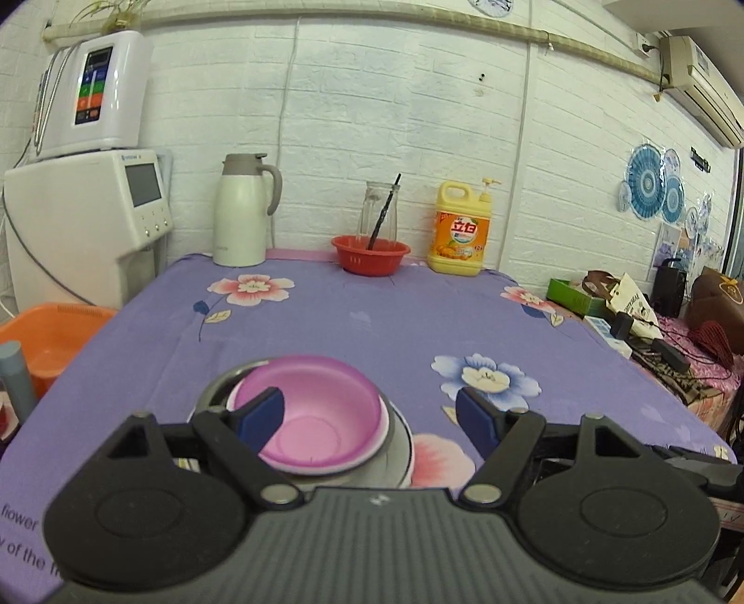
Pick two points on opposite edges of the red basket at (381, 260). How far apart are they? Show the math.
True span ≈ 14.2 cm
Edges: (337, 252), (400, 261)
Span in pixels = √((400 − 337)² + (261 − 252)²) = 64 px
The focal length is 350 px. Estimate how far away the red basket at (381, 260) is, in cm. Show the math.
Depth = focal length × true span / span in pixels = 350 × 14.2 / 64 = 77.7 cm
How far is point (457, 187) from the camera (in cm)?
82.8
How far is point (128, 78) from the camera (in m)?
0.46
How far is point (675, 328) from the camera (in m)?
1.01
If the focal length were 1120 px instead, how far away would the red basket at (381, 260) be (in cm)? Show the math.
Depth = focal length × true span / span in pixels = 1120 × 14.2 / 64 = 248.5 cm
